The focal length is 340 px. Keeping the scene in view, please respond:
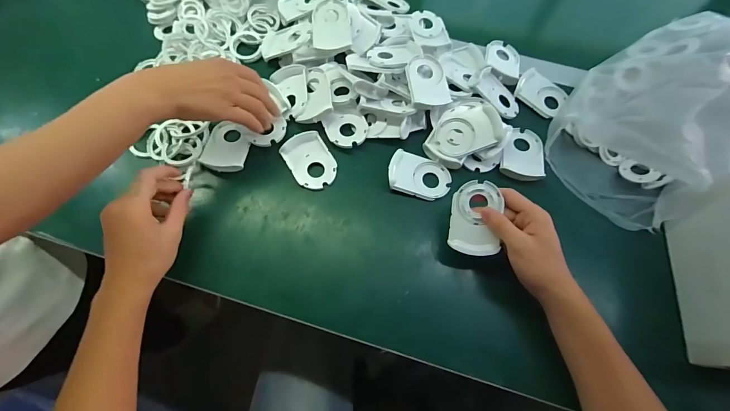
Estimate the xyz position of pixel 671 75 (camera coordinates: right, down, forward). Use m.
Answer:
(0.375, -0.159, 0.412)

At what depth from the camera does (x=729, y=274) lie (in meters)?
0.340

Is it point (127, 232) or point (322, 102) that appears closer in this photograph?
point (127, 232)

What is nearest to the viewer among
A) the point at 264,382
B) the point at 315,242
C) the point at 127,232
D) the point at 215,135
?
the point at 127,232

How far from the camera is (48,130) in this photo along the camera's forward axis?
28.1cm

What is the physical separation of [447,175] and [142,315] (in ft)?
1.286

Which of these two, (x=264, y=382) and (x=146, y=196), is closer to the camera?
(x=146, y=196)

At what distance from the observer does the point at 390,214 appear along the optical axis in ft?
1.447

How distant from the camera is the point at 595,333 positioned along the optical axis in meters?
0.331

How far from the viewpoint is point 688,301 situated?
1.256 ft

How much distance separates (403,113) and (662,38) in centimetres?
35.5

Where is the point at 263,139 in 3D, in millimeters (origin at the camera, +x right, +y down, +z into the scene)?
(-139, -91, 463)

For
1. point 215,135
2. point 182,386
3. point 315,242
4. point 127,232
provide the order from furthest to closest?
point 182,386
point 215,135
point 315,242
point 127,232

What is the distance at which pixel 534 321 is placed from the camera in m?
0.397

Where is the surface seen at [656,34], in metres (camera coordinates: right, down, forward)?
(0.402, -0.236, 0.464)

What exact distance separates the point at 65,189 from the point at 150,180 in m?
0.066

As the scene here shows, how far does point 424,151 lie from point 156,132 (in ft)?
1.225

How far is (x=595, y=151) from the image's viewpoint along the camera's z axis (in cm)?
47.4

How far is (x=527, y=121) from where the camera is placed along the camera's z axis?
50.1cm

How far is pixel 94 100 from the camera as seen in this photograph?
30.5cm

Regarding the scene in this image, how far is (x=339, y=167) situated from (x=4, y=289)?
42.8 centimetres

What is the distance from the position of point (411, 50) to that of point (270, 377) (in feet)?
1.840

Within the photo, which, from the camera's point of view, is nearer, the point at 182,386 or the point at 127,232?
the point at 127,232
